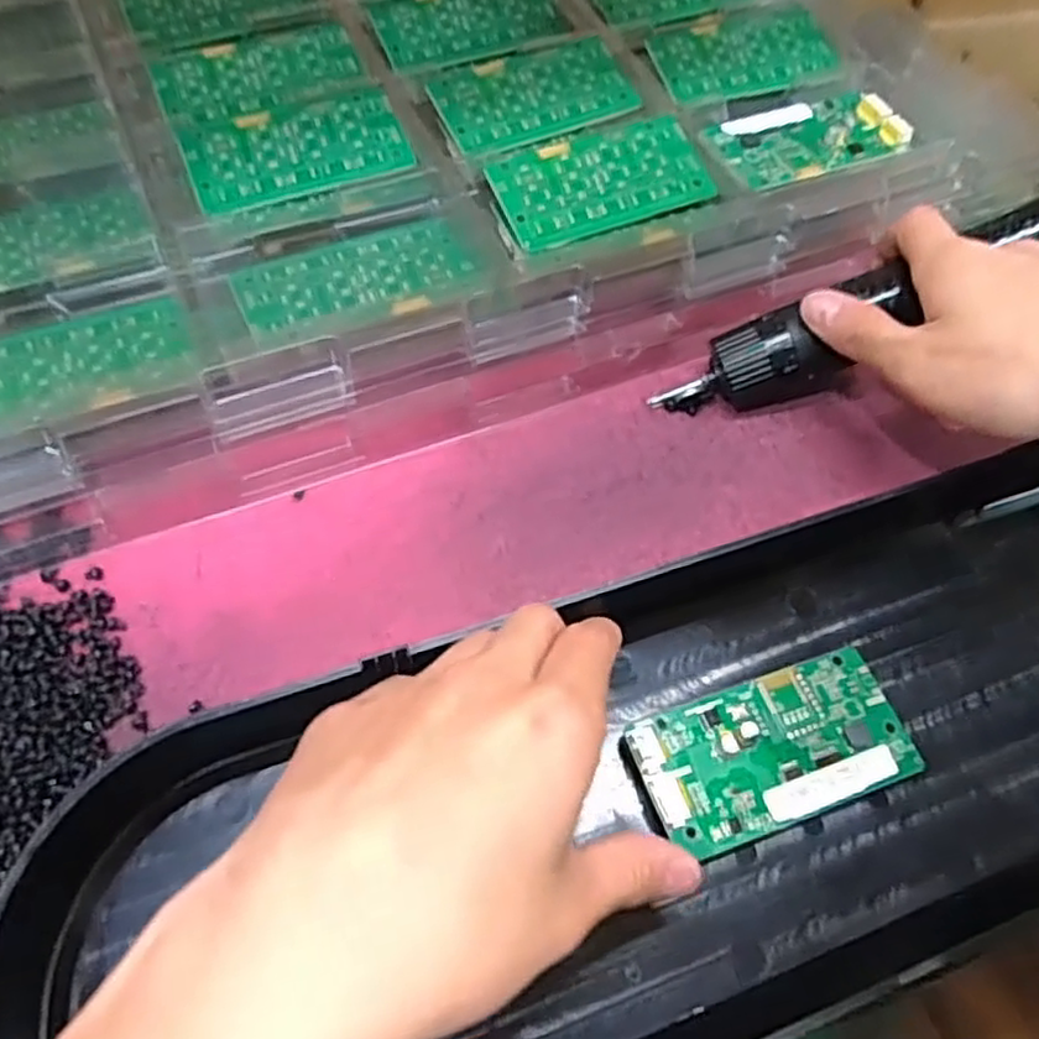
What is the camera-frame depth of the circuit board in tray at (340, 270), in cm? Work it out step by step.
Edge pixels: (239, 311), (470, 249)
Actual size across the line of sight ~ 9.7 cm
Size in pixels = sqrt((470 - 239)**2 + (311 - 249)**2) = 239 px
Focal length ~ 840 px
Distance = focal length * actual size / size in pixels = 840 * 9.7 / 239 = 34.1 cm
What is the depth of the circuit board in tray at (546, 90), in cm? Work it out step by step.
Edge pixels: (440, 120), (623, 73)
Actual size across the line of sight ~ 9.0 cm
Size in pixels = sqrt((623 - 440)**2 + (120 - 73)**2) = 189 px
Distance = focal length * actual size / size in pixels = 840 * 9.0 / 189 = 40.0 cm
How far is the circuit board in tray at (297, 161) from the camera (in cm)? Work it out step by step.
Edge pixels: (190, 181), (401, 127)
Actual size across the line of sight ~ 9.6 cm
Size in pixels = sqrt((401 - 190)**2 + (181 - 127)**2) = 218 px
Distance = focal length * actual size / size in pixels = 840 * 9.6 / 218 = 37.0 cm
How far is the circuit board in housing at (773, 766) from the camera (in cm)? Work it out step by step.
Edge pixels: (643, 803), (891, 703)
Actual size across the line of sight ~ 9.2 cm
Size in pixels = sqrt((891 - 643)**2 + (803 - 703)**2) = 267 px
Distance = focal length * actual size / size in pixels = 840 * 9.2 / 267 = 28.9 cm
